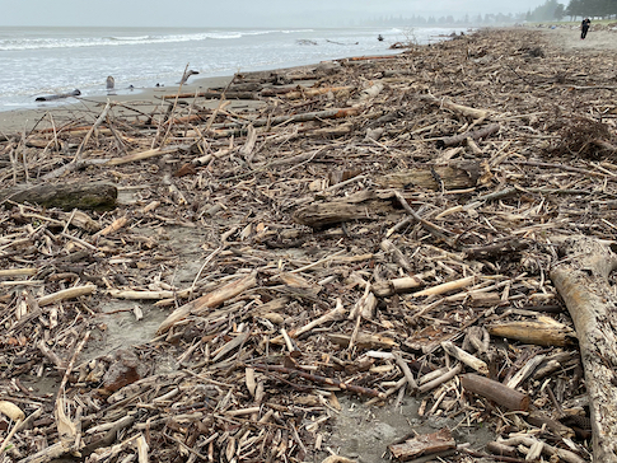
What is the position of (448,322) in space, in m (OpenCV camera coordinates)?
(0.87, 0.57, 3.01)

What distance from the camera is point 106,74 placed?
67.7ft

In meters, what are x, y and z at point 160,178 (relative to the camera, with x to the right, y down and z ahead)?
(-1.91, -0.68, 5.83)

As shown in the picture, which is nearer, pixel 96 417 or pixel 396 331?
pixel 96 417

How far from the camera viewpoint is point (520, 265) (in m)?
3.48

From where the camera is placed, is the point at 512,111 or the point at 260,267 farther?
the point at 512,111

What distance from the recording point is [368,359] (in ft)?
8.95

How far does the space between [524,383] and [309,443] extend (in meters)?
1.16

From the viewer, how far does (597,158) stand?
5.60 metres

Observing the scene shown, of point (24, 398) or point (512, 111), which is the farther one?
point (512, 111)

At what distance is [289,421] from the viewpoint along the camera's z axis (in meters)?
2.36

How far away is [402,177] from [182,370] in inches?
127

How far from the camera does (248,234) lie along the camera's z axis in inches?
170

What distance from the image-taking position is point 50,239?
13.4 feet

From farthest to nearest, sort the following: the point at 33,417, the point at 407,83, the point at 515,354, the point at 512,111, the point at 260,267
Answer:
the point at 407,83
the point at 512,111
the point at 260,267
the point at 515,354
the point at 33,417

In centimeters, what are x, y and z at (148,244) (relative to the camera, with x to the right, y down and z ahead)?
(-148, 12, 416)

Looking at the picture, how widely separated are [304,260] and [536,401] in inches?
76.0

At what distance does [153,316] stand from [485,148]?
179 inches

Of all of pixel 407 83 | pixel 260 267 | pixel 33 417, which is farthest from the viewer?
pixel 407 83

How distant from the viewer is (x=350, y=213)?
4.33 metres

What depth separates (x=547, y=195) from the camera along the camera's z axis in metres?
4.69

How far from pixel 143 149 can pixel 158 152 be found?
48cm

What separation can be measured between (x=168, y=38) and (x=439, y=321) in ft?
206
